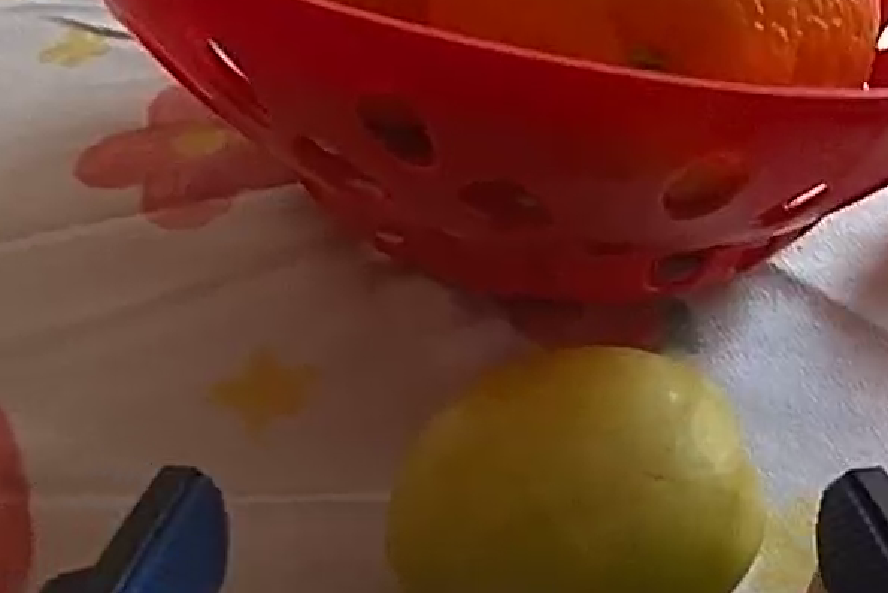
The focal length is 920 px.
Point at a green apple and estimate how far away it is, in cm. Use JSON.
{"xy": [579, 510], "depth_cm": 11.3}
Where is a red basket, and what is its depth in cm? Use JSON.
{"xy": [514, 172], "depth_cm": 12.3}
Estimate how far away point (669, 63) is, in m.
0.119
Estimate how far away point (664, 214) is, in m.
0.133
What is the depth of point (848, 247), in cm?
21.9
